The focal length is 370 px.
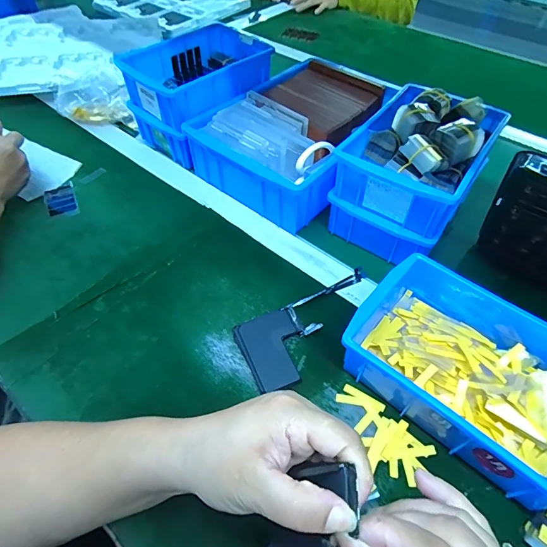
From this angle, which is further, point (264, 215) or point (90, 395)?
point (264, 215)

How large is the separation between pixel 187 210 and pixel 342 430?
37.8 cm

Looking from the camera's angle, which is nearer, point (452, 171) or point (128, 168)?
point (452, 171)

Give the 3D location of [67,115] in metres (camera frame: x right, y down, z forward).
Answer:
(-0.354, -0.273, 0.634)

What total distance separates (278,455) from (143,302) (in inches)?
10.41

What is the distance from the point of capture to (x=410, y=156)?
0.383 m

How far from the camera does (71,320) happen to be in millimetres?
392

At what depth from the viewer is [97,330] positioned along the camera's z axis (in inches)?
15.20

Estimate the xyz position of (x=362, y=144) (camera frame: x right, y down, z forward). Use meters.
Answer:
(0.104, -0.150, 0.426)

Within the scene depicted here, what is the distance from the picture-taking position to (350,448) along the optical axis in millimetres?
191

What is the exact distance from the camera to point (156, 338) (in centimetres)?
38.3

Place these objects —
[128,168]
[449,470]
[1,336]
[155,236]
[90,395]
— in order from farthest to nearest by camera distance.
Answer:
1. [128,168]
2. [155,236]
3. [1,336]
4. [90,395]
5. [449,470]

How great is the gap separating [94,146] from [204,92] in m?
0.248

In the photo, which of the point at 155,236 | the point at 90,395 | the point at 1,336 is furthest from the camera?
the point at 155,236

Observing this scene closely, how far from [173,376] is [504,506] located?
30.1 centimetres

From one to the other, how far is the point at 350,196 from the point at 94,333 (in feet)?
1.032

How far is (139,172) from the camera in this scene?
1.846 ft

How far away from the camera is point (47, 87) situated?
664 millimetres

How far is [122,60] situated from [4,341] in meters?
0.405

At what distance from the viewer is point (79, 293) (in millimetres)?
413

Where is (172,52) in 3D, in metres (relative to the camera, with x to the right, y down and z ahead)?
(-0.157, -0.346, 0.575)

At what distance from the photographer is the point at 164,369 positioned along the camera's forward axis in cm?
36.4

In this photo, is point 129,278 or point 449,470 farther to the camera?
point 129,278
